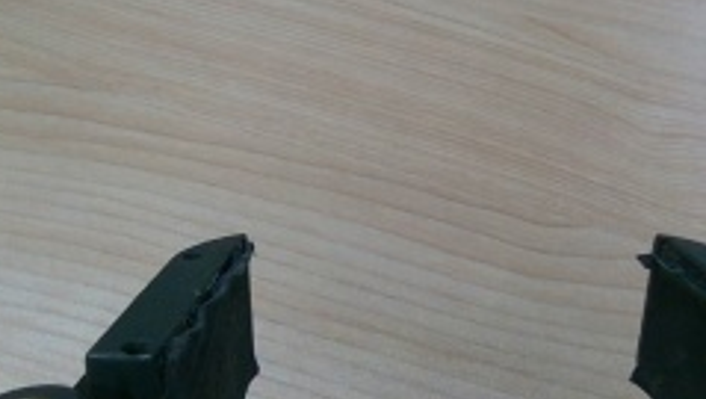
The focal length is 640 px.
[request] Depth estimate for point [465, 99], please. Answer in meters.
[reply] 0.216 m
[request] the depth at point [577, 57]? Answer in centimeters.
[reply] 23.1 cm
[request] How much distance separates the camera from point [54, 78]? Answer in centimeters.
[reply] 22.3 cm
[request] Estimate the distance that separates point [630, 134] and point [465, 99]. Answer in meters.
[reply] 0.055 m
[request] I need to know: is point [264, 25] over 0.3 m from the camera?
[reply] No
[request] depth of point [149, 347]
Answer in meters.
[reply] 0.071 m
